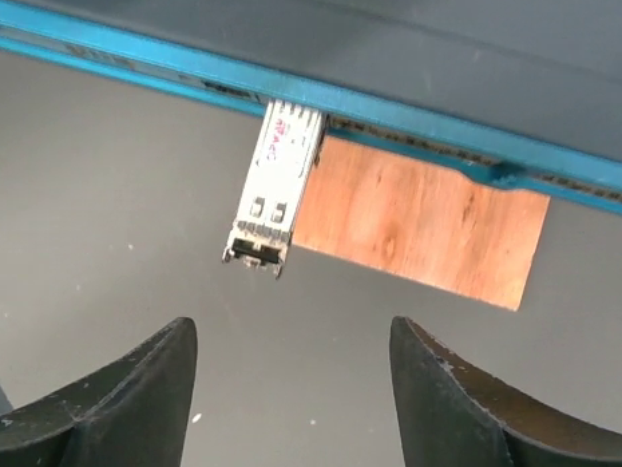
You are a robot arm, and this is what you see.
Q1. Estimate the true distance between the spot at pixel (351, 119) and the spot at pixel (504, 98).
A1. approx. 3.2 cm

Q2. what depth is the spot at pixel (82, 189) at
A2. approx. 40.9 cm

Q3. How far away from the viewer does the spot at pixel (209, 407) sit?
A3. approx. 40.1 cm

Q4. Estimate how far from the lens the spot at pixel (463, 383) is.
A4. approx. 9.9 cm

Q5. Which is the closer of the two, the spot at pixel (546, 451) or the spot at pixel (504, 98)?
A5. the spot at pixel (546, 451)

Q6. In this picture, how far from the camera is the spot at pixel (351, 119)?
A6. approx. 11.5 cm

